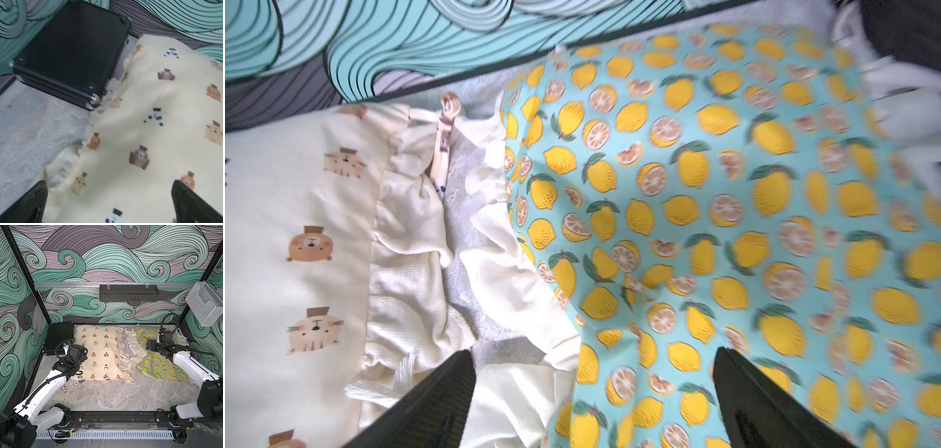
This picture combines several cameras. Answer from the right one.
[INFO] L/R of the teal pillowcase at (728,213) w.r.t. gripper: right
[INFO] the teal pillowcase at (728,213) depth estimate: 0.161 m
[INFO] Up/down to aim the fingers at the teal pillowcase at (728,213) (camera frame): up
